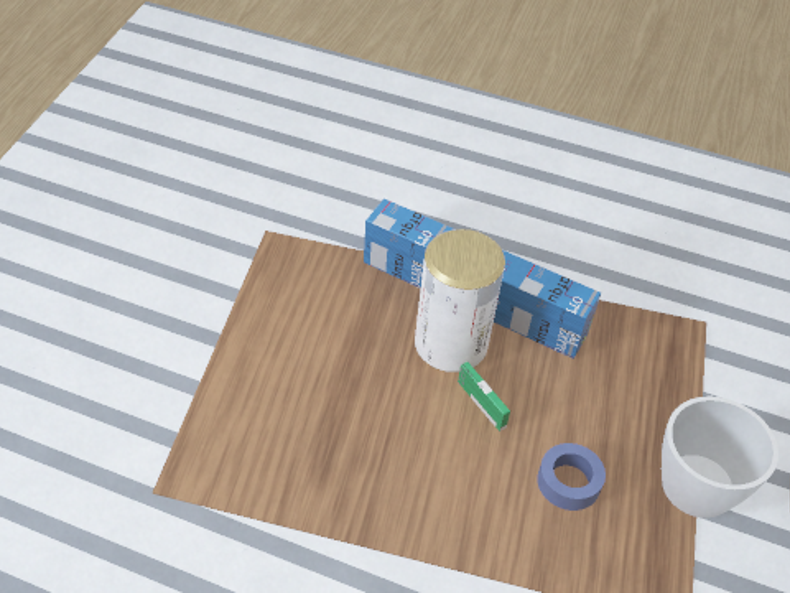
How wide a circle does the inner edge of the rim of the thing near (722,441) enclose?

about 7.6 cm

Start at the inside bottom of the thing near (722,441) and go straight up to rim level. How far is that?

about 6.3 cm

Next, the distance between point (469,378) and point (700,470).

about 20.3 cm

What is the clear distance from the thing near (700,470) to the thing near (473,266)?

about 16.5 cm

